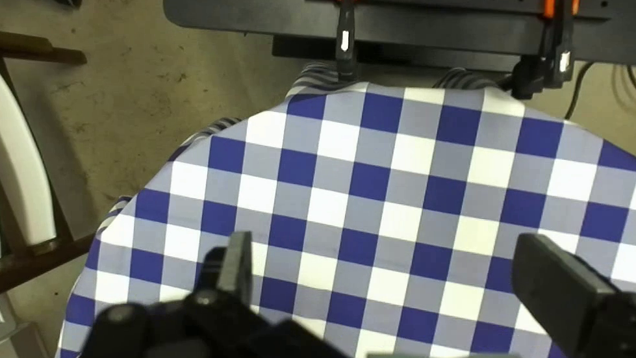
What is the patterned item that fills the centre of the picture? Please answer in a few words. A blue and white checked cloth.
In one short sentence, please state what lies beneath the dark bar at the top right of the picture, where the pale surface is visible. The floor lies beneath the dark bar.
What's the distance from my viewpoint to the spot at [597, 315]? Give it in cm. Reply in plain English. The spot at [597, 315] sits about 11.9 cm away.
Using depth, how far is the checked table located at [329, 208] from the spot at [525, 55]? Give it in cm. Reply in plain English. Around 26.9 cm.
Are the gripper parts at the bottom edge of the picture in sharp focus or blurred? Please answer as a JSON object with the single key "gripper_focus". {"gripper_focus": "blurred"}
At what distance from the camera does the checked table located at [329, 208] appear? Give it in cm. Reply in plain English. Estimated at 58.4 cm.
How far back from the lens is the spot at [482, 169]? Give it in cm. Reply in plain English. Its depth is about 55.9 cm.
